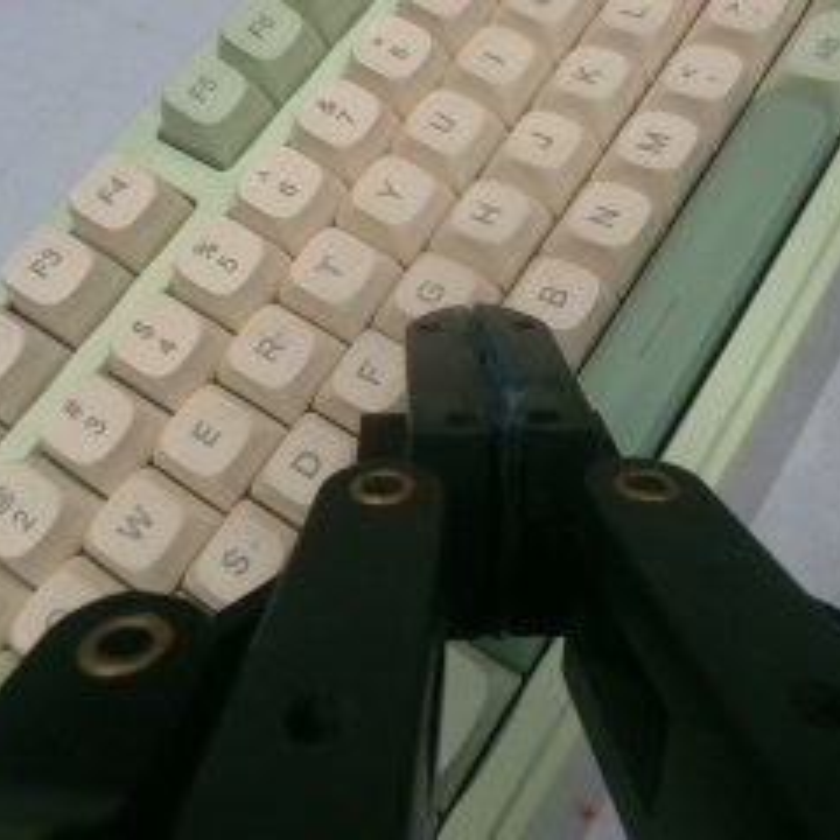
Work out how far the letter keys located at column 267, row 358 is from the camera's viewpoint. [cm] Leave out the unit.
14.0
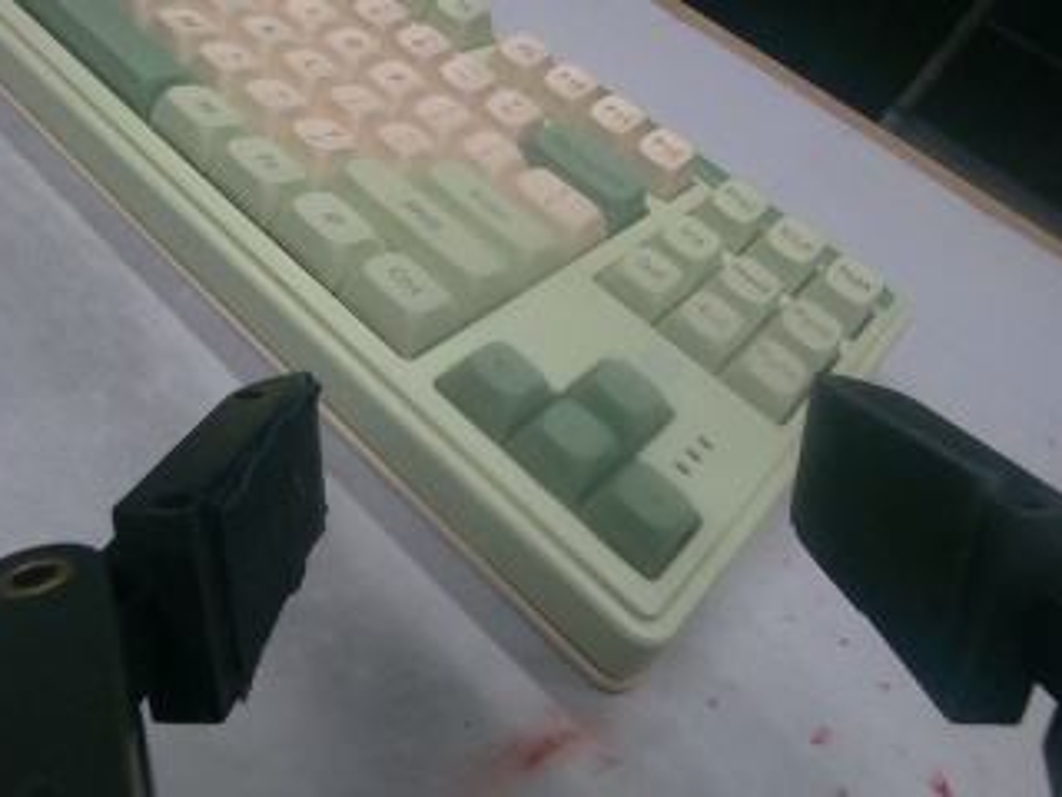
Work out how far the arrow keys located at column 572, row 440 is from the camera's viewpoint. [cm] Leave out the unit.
13.9
